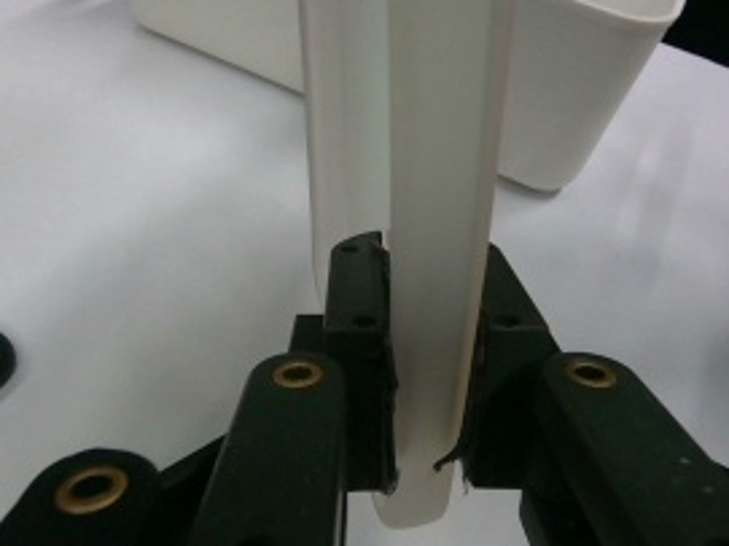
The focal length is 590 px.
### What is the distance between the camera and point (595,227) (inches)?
11.0 inches

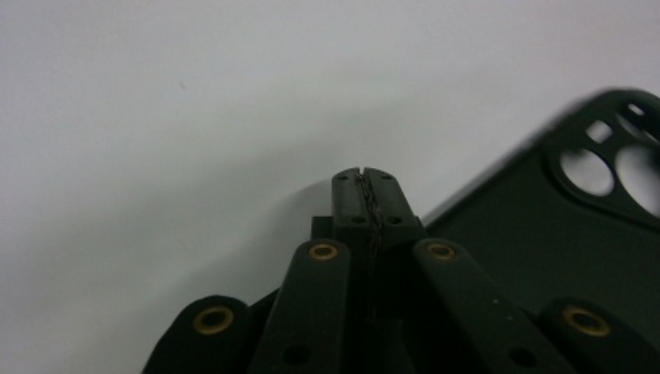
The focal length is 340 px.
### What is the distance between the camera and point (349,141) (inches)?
4.8 inches

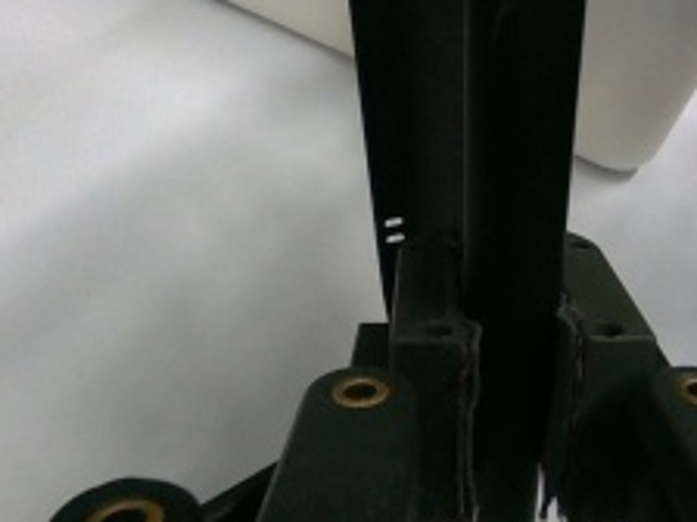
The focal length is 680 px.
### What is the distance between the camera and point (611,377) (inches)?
2.9 inches

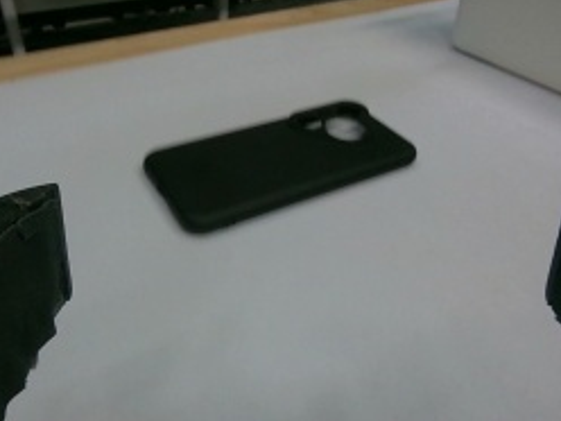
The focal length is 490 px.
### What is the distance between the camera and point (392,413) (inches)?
7.5 inches

